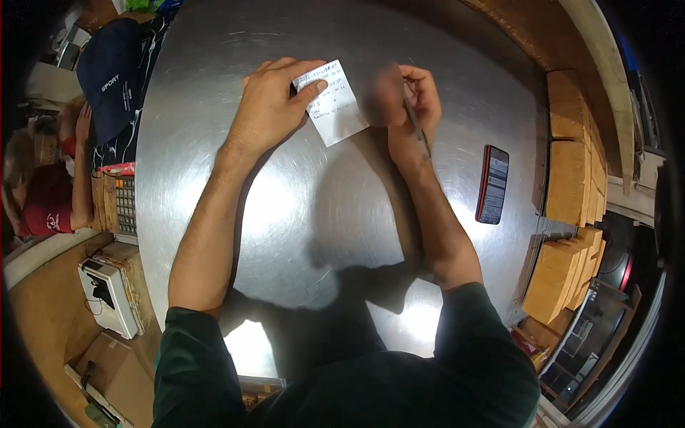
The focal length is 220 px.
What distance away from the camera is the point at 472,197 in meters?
0.371

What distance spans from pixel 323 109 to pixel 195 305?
311 mm

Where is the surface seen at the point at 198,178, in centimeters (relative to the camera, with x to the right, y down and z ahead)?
(-19.4, -5.2, 26.3)

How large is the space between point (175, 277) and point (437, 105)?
1.315ft

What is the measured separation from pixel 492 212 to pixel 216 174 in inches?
19.20

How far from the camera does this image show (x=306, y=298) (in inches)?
13.27

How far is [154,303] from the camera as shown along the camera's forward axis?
0.892 ft

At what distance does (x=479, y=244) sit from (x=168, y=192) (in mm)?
585

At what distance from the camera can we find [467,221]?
38.6 centimetres

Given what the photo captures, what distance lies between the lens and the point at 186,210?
0.268m

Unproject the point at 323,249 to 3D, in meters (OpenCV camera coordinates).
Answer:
(-0.020, 0.051, 0.331)

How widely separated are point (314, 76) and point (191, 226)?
250 millimetres

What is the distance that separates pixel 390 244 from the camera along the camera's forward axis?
346 millimetres

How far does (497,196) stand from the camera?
368 millimetres

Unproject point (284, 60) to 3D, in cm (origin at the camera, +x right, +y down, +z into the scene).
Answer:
(-6.7, -20.0, 22.7)

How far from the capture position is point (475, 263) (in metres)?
0.304

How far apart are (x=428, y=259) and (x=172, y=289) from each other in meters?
0.391

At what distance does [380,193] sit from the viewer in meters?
0.330

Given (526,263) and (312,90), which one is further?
(526,263)
